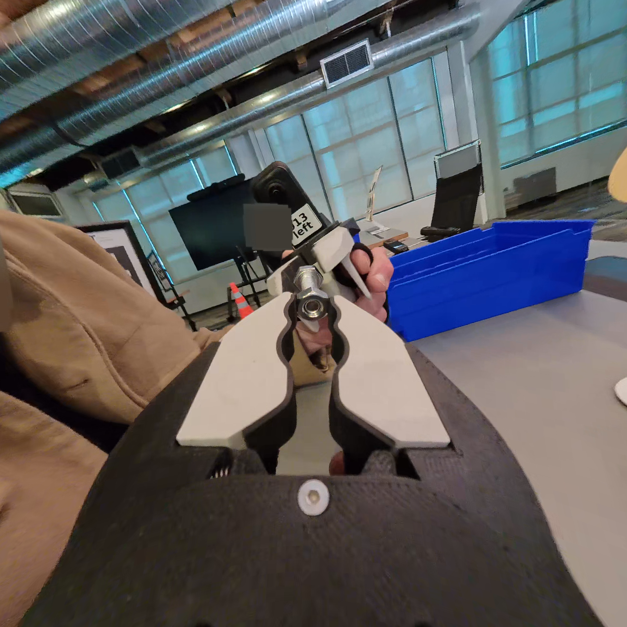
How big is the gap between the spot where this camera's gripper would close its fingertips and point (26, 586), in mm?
227

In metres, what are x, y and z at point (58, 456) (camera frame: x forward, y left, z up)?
(0.197, 0.191, -0.107)

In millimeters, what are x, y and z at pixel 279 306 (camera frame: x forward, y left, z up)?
(116, 15, 3)

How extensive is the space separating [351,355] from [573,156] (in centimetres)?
641.0

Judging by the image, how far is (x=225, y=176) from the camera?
480.5cm

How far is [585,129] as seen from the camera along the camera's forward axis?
4.27 meters

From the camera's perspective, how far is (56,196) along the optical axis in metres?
4.61

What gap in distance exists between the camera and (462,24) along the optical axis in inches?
138.56

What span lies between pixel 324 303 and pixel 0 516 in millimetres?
228

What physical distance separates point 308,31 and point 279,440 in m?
3.85

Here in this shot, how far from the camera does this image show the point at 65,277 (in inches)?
10.32

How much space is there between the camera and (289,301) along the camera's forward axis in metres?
0.12

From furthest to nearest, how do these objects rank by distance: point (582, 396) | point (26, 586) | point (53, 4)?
point (53, 4)
point (582, 396)
point (26, 586)

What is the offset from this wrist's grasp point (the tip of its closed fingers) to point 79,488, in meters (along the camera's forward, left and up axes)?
(0.049, 0.173, -0.136)

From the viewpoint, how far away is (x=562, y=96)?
4.16 metres

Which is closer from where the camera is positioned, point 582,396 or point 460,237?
point 582,396

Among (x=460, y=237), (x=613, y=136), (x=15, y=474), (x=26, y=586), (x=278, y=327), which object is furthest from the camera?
(x=613, y=136)

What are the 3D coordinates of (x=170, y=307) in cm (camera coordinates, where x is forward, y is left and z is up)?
(284.5, 154.9, 6.5)

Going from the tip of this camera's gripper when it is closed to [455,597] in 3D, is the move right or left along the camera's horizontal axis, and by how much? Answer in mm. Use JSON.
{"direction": "right", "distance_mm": 21}

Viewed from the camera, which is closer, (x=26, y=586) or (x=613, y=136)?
(x=26, y=586)

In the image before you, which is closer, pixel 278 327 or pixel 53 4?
pixel 278 327

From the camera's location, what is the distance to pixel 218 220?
389.9 cm

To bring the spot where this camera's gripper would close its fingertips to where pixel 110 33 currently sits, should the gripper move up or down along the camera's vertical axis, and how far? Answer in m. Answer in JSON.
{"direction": "up", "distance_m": 2.201}

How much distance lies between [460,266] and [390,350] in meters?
0.34

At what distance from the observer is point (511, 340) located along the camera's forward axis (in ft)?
1.13

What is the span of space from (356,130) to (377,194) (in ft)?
3.66

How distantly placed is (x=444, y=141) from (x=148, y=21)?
441.9 centimetres
